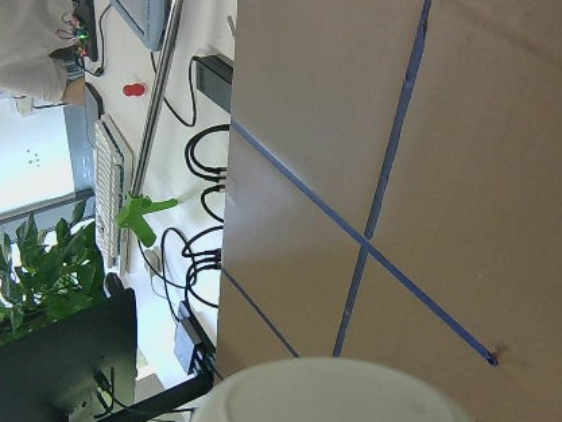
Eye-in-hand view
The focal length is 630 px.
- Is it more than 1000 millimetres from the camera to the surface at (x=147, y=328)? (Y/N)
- Y
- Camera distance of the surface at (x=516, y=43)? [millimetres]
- 397 millimetres
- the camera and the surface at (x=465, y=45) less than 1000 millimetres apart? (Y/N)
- Y
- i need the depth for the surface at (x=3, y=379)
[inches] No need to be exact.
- 38 inches
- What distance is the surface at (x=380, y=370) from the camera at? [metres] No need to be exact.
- 0.13 metres
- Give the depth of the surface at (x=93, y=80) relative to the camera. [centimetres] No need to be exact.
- 129 centimetres
